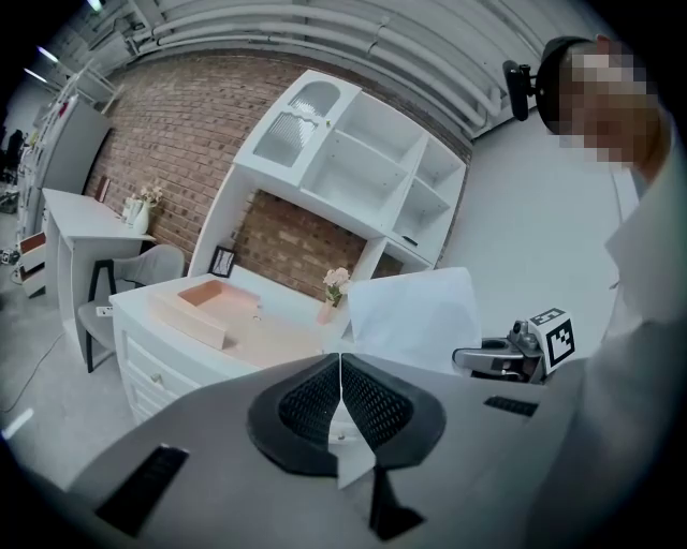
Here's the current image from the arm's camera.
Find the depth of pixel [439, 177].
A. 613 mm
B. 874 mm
B

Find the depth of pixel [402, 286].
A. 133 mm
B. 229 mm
B

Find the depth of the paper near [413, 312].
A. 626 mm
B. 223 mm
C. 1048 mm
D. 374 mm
B

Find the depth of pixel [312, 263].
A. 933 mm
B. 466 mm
A

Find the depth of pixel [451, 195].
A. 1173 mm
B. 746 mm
B

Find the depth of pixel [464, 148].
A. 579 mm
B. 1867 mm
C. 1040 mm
C

